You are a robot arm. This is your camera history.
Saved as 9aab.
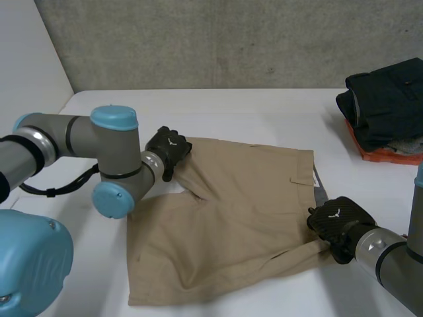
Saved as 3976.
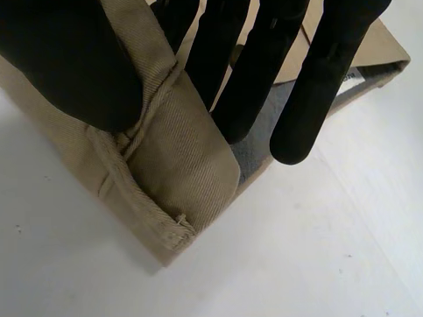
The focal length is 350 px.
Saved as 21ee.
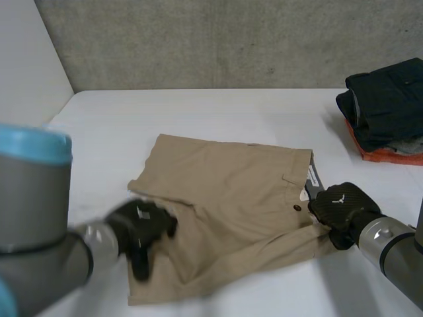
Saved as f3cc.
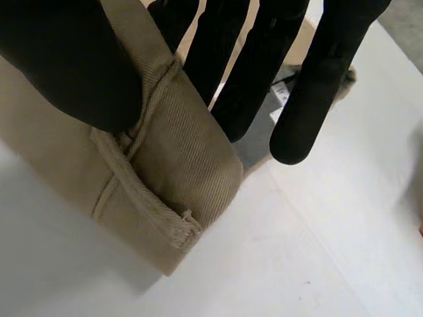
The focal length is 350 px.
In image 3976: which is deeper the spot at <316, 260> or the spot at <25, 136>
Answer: The spot at <316, 260>.
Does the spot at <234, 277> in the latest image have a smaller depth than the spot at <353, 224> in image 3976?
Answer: Yep.
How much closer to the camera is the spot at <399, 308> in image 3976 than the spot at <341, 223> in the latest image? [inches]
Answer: 2.0in.
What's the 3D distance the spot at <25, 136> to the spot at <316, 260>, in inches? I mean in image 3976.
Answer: 6.4in.
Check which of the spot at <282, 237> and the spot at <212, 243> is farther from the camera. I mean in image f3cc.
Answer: The spot at <282, 237>.
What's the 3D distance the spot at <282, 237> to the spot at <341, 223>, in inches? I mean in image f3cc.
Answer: 2.8in.
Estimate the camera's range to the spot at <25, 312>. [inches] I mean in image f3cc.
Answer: 5.0in.
